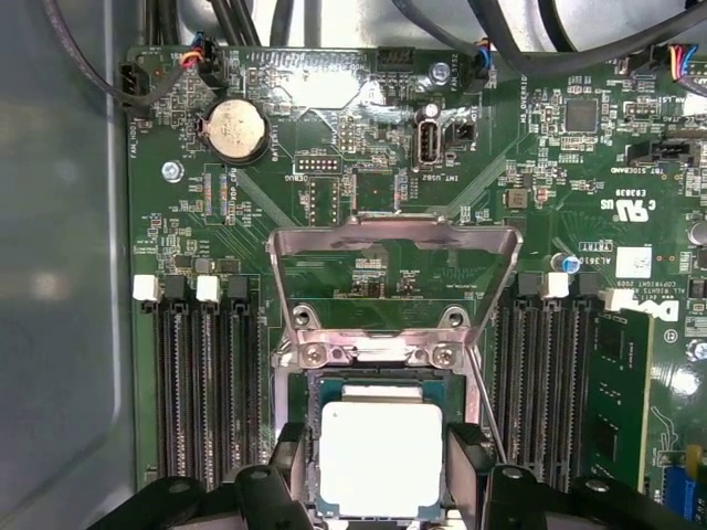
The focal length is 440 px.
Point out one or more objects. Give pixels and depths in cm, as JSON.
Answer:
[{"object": "cpu", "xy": [381, 458], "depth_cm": 15.8}, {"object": "motherboard socket", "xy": [314, 401], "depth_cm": 16.0}]

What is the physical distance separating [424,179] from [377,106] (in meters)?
0.031

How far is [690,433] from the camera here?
0.169m

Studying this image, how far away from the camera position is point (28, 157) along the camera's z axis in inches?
4.42

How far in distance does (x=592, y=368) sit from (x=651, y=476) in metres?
0.056

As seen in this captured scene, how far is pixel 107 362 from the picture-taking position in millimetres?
151

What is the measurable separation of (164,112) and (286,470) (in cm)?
12.8

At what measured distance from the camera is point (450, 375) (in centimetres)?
16.2

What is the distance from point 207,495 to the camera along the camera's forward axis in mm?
103

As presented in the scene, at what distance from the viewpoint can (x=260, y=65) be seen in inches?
6.15

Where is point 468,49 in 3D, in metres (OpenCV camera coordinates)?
(0.036, -0.068, 0.132)

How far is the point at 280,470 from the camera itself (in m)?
0.114

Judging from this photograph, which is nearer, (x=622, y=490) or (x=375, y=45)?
(x=622, y=490)

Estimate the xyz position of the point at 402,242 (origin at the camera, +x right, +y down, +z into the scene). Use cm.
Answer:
(1.9, -1.1, 16.3)

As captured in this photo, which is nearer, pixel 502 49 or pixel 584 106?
pixel 502 49

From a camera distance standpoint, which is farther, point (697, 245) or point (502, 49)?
point (697, 245)

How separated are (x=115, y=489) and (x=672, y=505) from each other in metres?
0.209

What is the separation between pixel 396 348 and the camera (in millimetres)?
159
